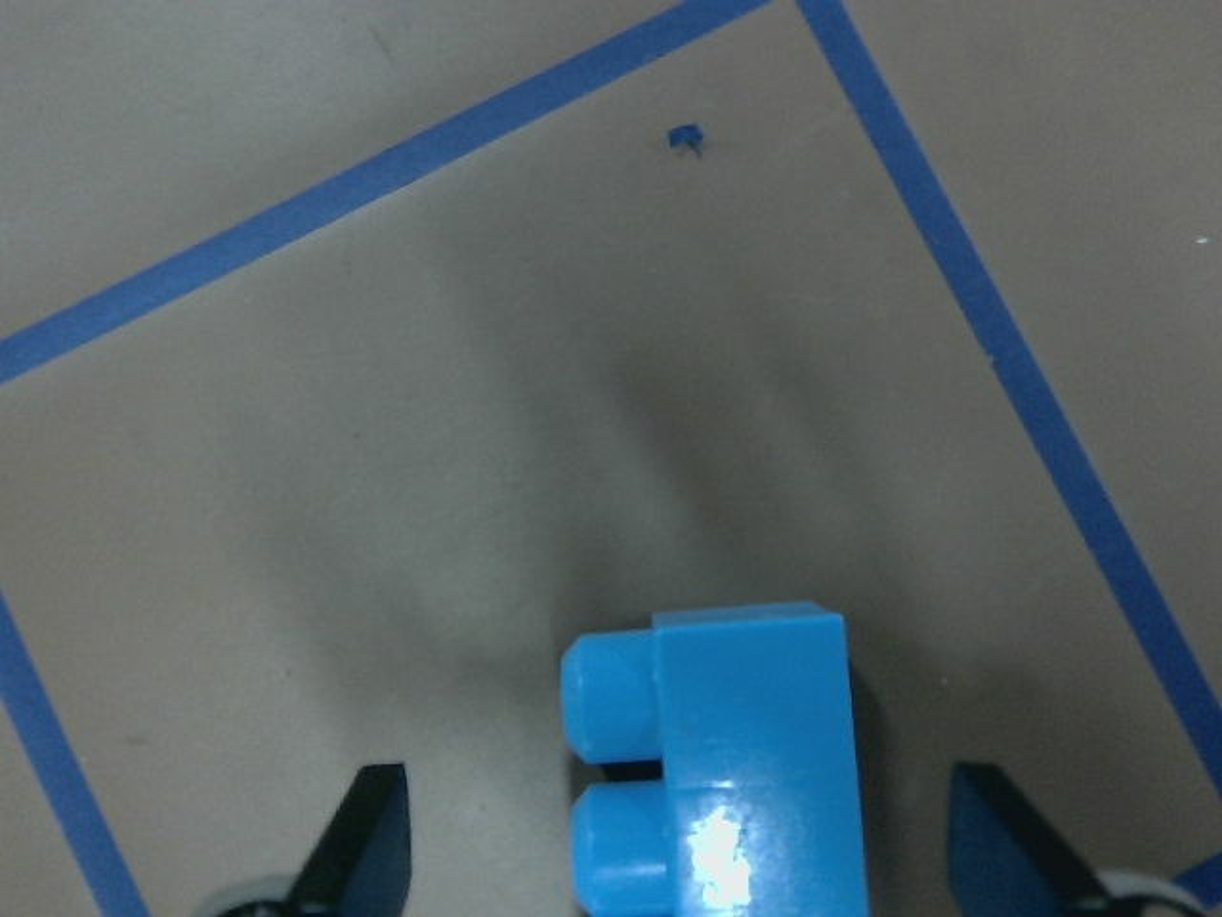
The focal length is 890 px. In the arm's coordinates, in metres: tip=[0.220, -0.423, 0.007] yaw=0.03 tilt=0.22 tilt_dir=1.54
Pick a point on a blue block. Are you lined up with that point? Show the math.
Blue block: at (732, 696)
Where the gripper would land: (684, 779)
Gap right in the image ≈ 0.008 m
Gap up in the image ≈ 0.016 m
Image right, in the arm's axes = (cos(yaw), sin(yaw)) = (cos(0.03), sin(0.03)) = (1.000, 0.030)
Image up, in the arm's axes = (-sin(yaw), cos(yaw)) = (-0.030, 1.000)
Move = gap right × image right + gap up × image up = 0.008 × (1.000, 0.030) + 0.016 × (-0.030, 1.000) = (0.008, 0.016) m
New position = tip + move = (0.220, -0.423) + (0.008, 0.016) = (0.228, -0.407) m
Length of the move = √(0.008² + 0.016²) = 0.018 m
Lined up (within 0.02 m)? 0.018 < 0.02, so yes
